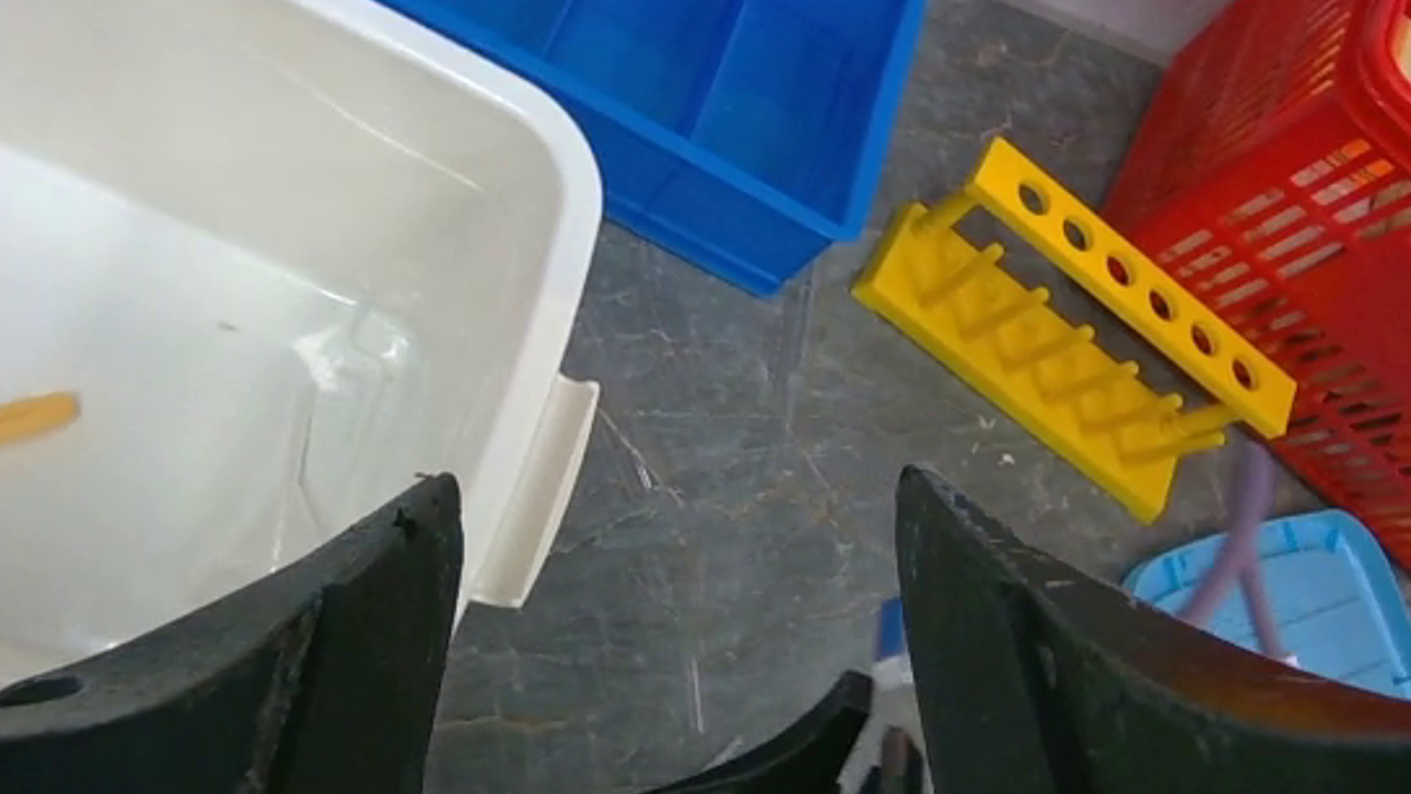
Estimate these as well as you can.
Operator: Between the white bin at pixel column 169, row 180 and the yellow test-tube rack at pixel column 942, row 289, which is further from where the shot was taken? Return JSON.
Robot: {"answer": "yellow test-tube rack"}
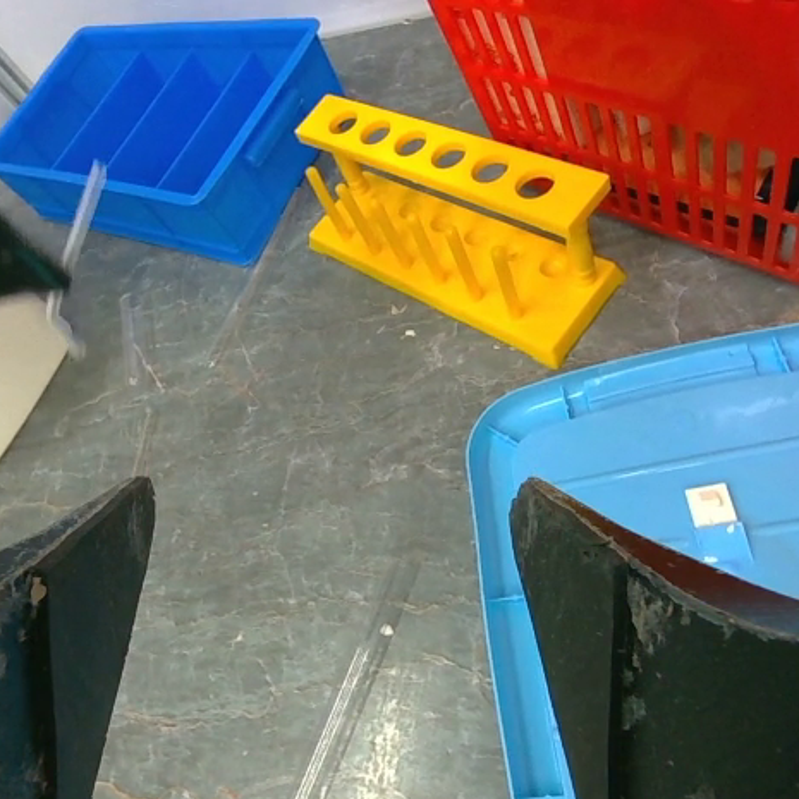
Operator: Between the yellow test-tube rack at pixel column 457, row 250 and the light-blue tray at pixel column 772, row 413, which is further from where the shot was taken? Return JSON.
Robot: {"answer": "yellow test-tube rack"}
